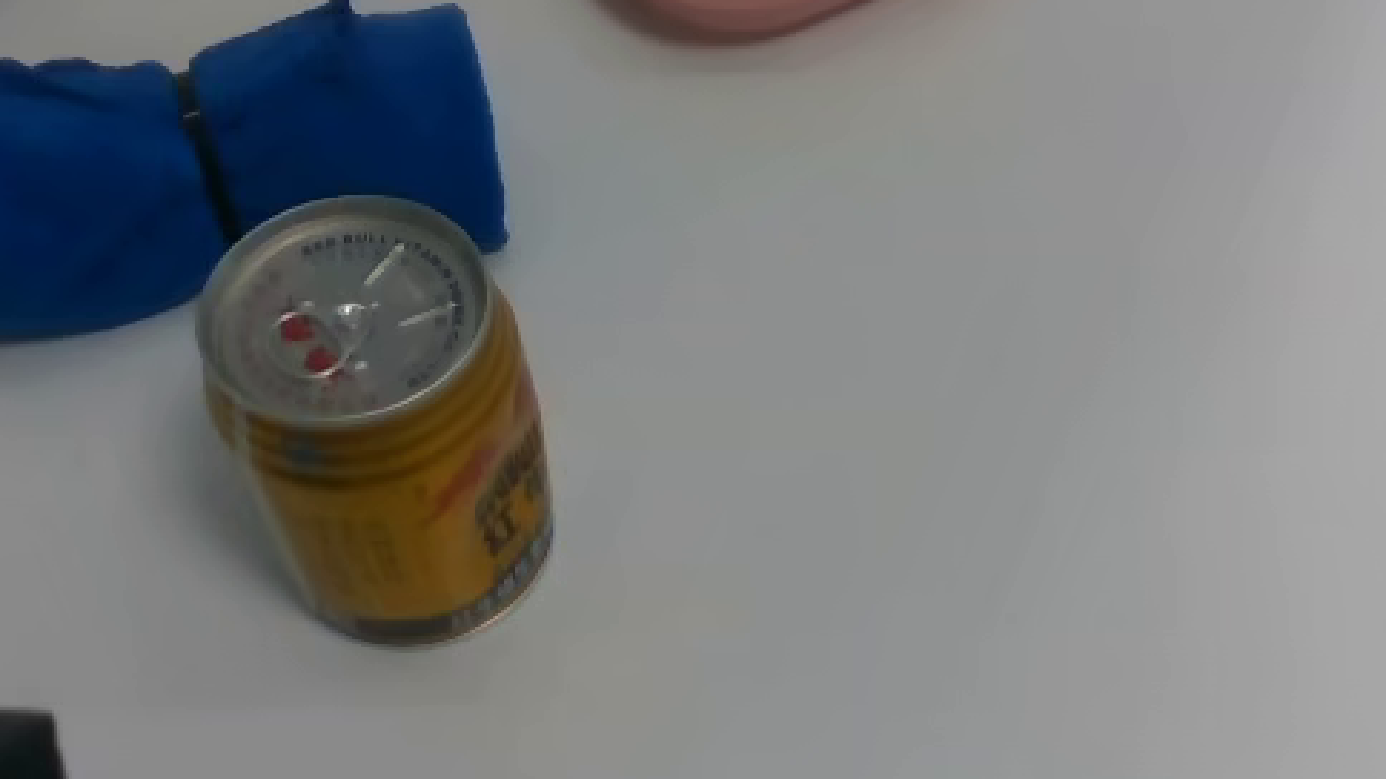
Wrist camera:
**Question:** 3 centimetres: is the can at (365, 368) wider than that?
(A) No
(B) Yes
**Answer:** B

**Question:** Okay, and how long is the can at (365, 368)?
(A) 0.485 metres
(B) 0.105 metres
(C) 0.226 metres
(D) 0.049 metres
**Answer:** B

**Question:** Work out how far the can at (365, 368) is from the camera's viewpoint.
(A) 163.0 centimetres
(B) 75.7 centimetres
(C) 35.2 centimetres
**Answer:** C

